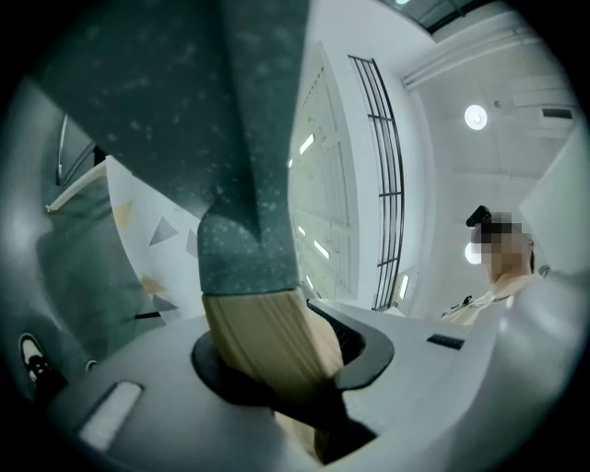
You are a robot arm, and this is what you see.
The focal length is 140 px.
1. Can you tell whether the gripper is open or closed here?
I can't tell for sure, since no gripper jaws are clearly visible in this view.
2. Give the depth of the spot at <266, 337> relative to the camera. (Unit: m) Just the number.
0.12
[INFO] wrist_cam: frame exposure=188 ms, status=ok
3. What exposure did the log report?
188 ms
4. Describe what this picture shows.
A fisheye view of a bright indoor room with a speckled dark green shape and a tan ribbed piece in a black holder up close, and a person with a blurred face on the right.
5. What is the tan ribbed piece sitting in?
It's sitting in a black curved holder on a pale surface.
